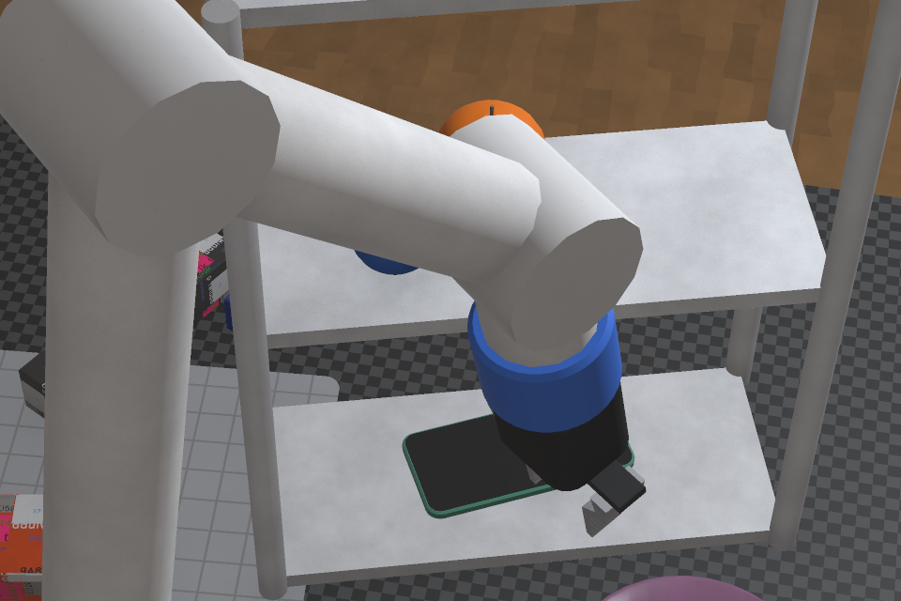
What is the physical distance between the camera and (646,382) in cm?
161.1

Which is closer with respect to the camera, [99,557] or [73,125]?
[73,125]

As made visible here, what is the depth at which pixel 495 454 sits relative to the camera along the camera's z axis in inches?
61.11

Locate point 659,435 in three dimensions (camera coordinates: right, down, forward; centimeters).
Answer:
(15.6, 10.0, 157.7)

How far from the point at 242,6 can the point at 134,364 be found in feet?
1.09

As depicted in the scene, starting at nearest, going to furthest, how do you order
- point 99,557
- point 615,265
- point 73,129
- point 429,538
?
point 73,129
point 99,557
point 615,265
point 429,538

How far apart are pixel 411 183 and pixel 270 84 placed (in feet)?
0.29

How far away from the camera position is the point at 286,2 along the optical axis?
1108 mm

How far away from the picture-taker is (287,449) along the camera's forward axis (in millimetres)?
1564

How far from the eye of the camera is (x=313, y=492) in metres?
1.54

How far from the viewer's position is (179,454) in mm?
888

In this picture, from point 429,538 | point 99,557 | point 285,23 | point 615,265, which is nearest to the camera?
point 99,557

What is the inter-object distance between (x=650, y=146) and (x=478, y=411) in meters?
0.28

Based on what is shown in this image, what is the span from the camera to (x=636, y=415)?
1589 millimetres

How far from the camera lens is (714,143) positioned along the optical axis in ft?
4.64

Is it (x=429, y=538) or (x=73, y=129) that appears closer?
(x=73, y=129)

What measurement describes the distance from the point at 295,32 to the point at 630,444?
146.8 centimetres

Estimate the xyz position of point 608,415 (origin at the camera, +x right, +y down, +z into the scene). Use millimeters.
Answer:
(81, 59, 1080)

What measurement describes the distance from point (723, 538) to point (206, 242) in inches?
18.38

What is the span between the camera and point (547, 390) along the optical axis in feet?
3.37

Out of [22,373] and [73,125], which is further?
[22,373]

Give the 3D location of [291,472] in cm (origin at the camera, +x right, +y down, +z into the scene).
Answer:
(-11.7, 12.6, 155.0)

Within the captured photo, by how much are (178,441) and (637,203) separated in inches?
22.07
